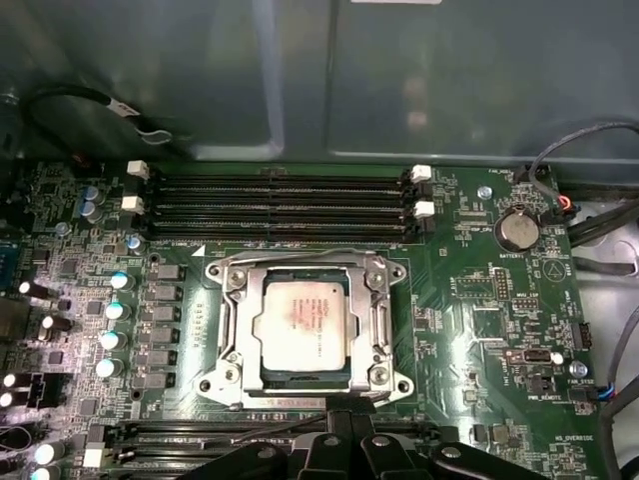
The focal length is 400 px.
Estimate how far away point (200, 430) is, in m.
0.18
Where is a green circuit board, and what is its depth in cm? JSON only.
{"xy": [475, 304], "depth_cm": 20.2}
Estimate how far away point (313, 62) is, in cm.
15.4
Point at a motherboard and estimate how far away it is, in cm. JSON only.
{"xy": [190, 305], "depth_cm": 19.7}
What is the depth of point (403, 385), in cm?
19.0
